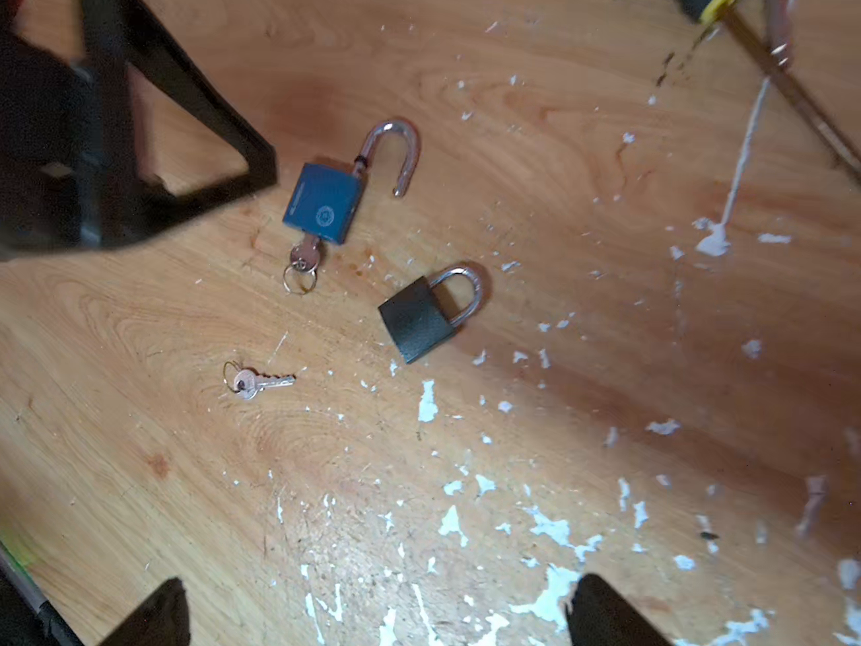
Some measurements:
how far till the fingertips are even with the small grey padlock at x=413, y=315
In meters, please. About 0.139 meters.
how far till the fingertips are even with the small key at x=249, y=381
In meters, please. About 0.163 meters.
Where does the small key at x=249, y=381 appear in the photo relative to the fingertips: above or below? Above.
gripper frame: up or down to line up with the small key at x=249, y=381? Down.
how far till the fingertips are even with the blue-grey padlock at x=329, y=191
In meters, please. About 0.192 meters.
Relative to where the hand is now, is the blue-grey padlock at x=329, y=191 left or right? Left.
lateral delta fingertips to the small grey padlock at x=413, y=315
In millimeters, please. Right: 17 millimeters.
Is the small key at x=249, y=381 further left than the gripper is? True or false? True.
